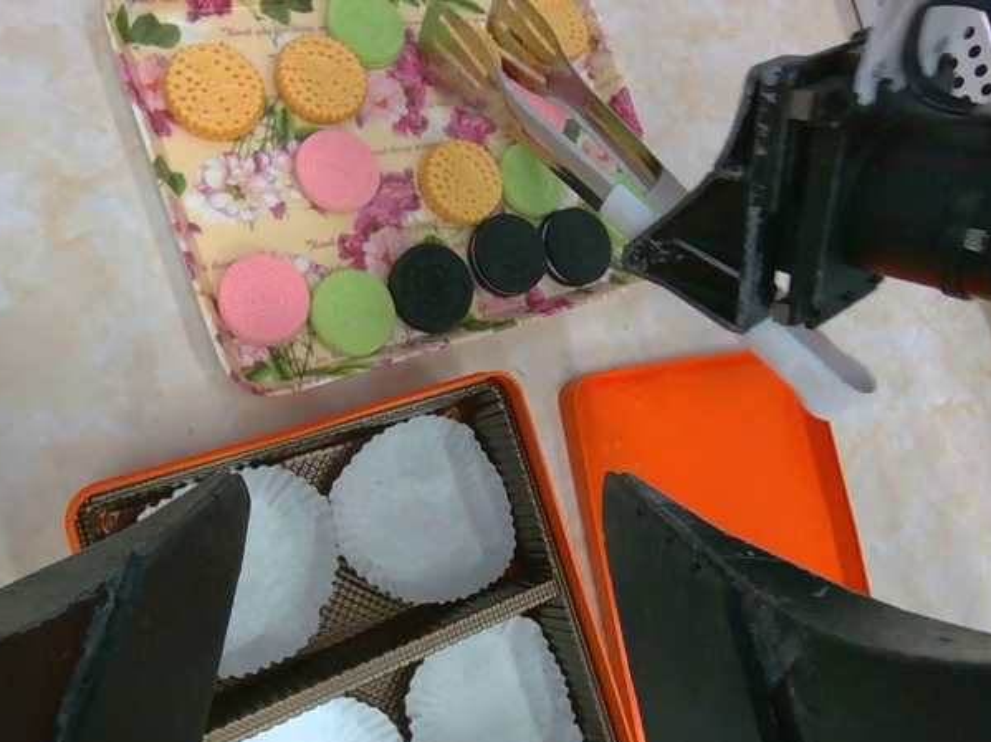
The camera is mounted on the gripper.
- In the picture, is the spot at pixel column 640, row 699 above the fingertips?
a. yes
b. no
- b
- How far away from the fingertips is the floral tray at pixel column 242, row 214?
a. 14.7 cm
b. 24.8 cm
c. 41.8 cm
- b
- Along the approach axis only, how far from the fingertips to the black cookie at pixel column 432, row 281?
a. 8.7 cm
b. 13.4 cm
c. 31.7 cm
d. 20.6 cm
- d
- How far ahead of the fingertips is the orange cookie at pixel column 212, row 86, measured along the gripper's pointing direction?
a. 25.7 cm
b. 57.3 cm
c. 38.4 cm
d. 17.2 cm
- a
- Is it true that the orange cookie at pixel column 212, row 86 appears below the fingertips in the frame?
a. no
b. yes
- a
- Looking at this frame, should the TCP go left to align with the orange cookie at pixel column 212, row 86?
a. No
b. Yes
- b
